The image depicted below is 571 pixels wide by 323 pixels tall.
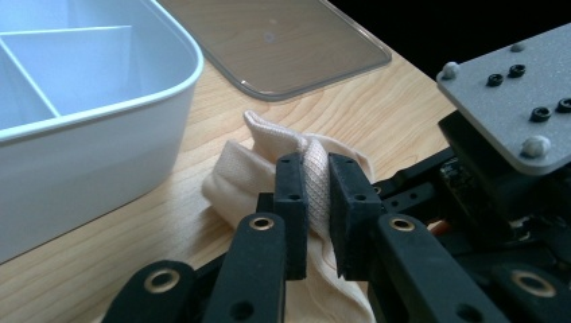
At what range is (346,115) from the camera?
302 millimetres

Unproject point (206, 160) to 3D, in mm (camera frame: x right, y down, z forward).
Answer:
(-53, -1, 198)

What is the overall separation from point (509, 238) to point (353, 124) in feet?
0.640

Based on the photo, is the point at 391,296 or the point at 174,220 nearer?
the point at 391,296

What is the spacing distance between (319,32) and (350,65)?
7.3 cm

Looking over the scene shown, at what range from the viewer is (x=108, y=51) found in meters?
0.164

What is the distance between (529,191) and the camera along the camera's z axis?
0.102 m

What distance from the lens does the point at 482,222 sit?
0.125 m

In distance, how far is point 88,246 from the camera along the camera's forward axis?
5.46 inches

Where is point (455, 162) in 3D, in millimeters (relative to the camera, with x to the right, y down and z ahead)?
(86, 0, 148)

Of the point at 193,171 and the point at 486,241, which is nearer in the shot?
the point at 486,241

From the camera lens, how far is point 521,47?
105 millimetres

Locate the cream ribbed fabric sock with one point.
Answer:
(270,158)

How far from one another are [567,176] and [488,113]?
3.3 centimetres

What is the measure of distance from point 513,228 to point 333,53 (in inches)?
12.59

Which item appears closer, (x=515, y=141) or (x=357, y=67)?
(x=515, y=141)

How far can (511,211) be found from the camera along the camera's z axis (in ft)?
0.347

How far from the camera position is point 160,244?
15.2 centimetres
